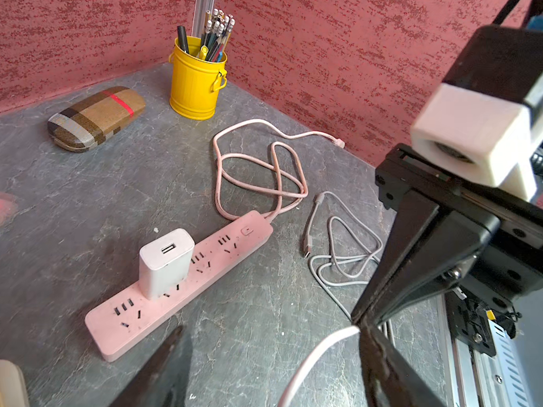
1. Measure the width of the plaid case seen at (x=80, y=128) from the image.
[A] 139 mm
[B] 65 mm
B
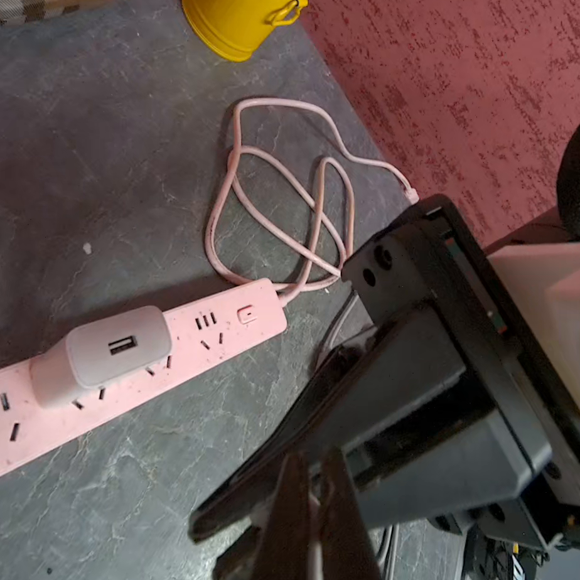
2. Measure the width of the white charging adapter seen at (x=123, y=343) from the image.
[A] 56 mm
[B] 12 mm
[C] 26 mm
C
